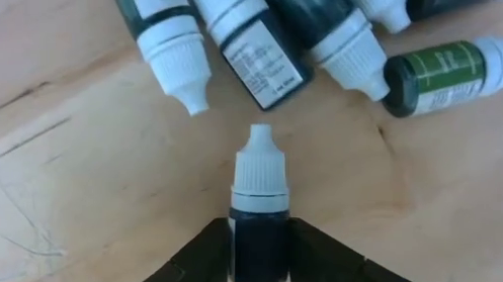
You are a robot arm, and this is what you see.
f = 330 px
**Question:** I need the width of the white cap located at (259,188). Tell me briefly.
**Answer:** Around 0.6 inches, I'd say.

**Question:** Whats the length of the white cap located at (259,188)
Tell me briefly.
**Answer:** close to 1.0 inches

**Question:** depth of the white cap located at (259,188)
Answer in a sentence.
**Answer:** The white cap located at (259,188) sits about 3.8 inches away.

